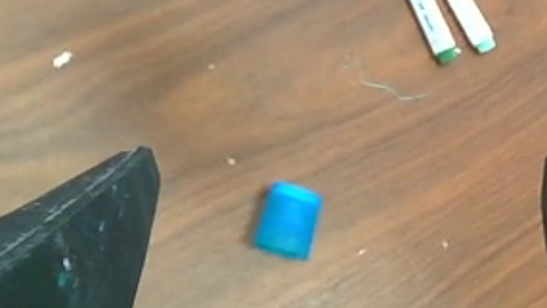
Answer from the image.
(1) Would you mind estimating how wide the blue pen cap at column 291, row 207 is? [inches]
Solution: 1.0 inches
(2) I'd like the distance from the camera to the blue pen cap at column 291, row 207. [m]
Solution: 0.341 meters
